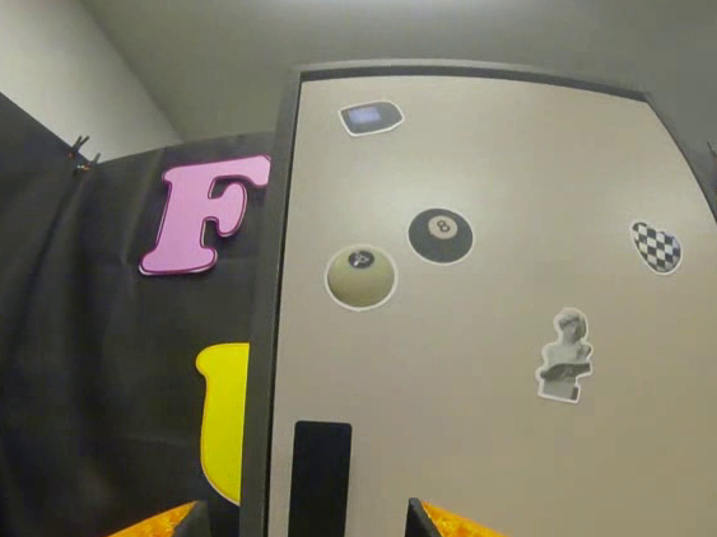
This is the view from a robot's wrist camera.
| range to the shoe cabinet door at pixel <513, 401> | 8.8 in |
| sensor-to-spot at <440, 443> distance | 8.5 in |
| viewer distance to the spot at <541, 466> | 8.0 in |
